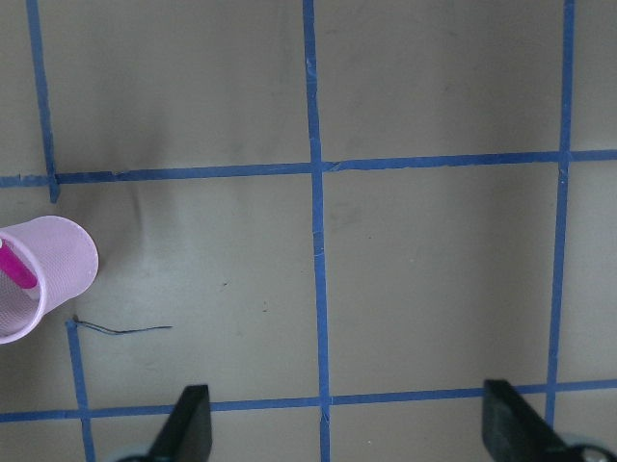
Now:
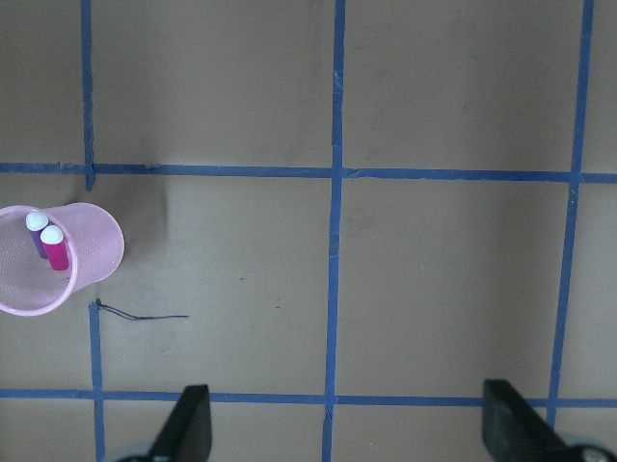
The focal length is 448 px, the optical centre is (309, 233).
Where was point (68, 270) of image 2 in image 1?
[37, 291]
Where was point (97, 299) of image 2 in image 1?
[74, 316]
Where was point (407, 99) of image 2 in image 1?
[385, 85]
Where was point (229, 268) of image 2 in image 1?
[211, 274]
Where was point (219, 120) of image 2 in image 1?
[187, 119]
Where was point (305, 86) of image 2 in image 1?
[276, 77]
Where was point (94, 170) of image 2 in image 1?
[58, 181]
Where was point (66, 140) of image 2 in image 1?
[25, 150]
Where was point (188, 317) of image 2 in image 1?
[172, 327]
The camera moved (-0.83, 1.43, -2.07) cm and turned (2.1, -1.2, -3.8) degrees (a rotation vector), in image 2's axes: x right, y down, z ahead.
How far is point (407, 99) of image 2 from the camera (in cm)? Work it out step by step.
Same point in image 1: (385, 85)
Lens distortion: small
Corrected for the turn = (385, 85) rotated by (-2.1, 1.2, 3.8) degrees = (403, 108)
Disparity in y = 108 - 99 = 9 px, too small to triangulate
Depth ≈ 43.4 cm
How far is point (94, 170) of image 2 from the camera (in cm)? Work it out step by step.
Same point in image 1: (58, 181)
Lens distortion: small
Corrected for the turn = (58, 181) rotated by (-2.1, 1.2, 3.8) degrees = (75, 182)
Disparity in x = 75 - 94 = -19 px
Pixels from centre = 75 - 309 = -234 px
Depth = (focal length × move right - pixels from centre × move ahead) / disparity = (448 × (-0.83) - (-234) × (-2.07)) / (-19) = (-371.84 - 484.38) / (-19) = -856.22 / (-19) = 45.1 cm
